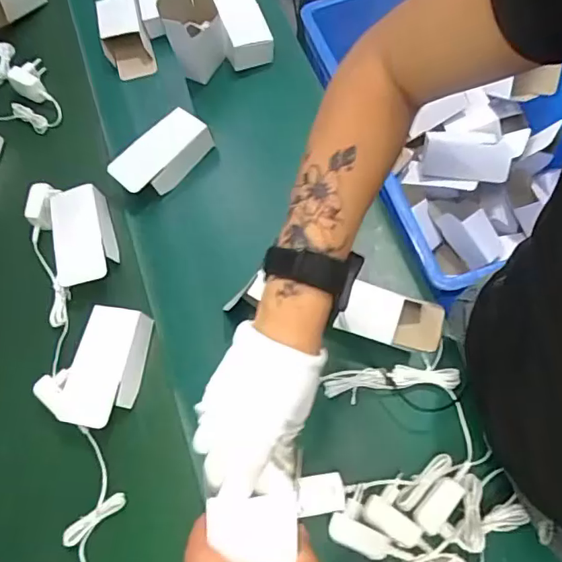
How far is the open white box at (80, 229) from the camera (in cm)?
69.5
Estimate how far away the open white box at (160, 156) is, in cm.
72.0
